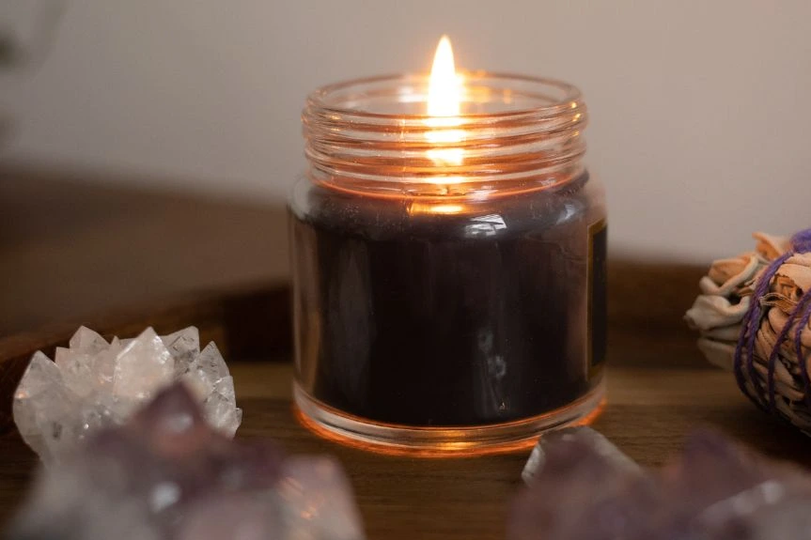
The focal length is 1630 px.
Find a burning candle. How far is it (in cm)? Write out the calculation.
Location: (448, 263)
Edges: (445, 38), (448, 453)
Span in pixels = sqrt((448 - 445)^2 + (453 - 38)^2) = 415 px
Physical span: about 9.2 cm
Distance from the camera = focal length * physical span / span in pixels = 1630 * 9.2 / 415 = 36.1 cm
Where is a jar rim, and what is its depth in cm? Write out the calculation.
Location: (444, 146)
Edges: (305, 136), (583, 131)
Span in pixels = sqrt((583 - 305)^2 + (136 - 131)^2) = 278 px
Physical span: about 6.2 cm
Distance from the camera = focal length * physical span / span in pixels = 1630 * 6.2 / 278 = 36.4 cm
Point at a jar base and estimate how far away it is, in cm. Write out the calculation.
Location: (441, 435)
Edges: (308, 429), (602, 408)
Span in pixels = sqrt((602 - 308)^2 + (429 - 408)^2) = 295 px
Physical span: about 6.7 cm
Distance from the camera = focal length * physical span / span in pixels = 1630 * 6.7 / 295 = 37.0 cm
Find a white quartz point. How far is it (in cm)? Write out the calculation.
Location: (116, 385)
Edges: (13, 404), (226, 365)
Span in pixels = sqrt((226 - 13)^2 + (404 - 365)^2) = 217 px
Physical span: about 4.6 cm
Distance from the camera = focal length * physical span / span in pixels = 1630 * 4.6 / 217 = 34.6 cm
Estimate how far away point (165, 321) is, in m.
0.414
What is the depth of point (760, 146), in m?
0.446
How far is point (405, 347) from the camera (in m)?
0.358
